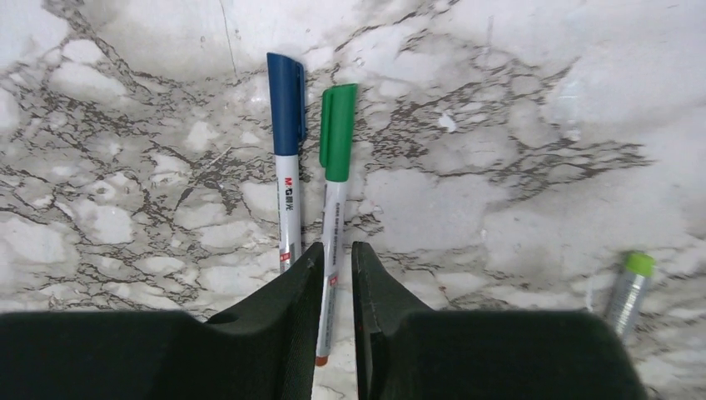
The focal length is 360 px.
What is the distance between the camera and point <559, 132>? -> Approximately 6.2 in.
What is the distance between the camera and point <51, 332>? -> Approximately 1.3 in.
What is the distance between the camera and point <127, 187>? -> Approximately 6.9 in.
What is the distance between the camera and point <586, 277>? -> Approximately 6.9 in.
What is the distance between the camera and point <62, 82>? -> Approximately 6.4 in.
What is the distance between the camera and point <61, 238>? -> Approximately 7.3 in.
